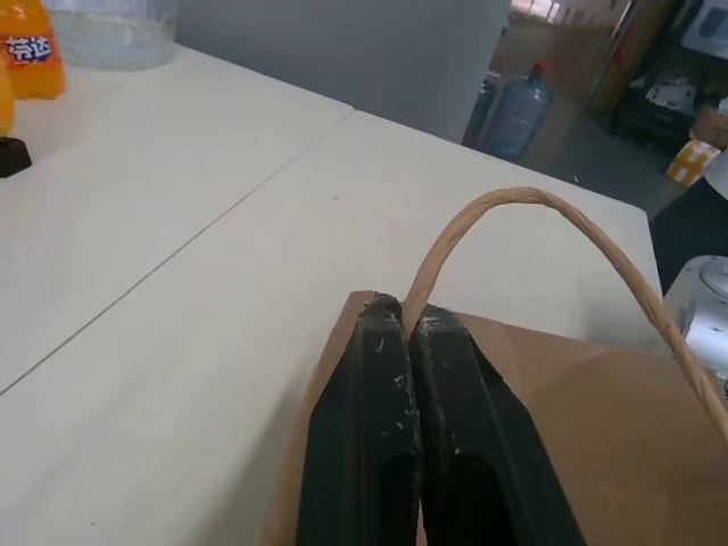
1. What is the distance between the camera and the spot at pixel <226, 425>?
24.3 cm
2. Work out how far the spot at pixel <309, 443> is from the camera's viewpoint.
6.1 cm
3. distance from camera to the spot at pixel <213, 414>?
24.6 cm
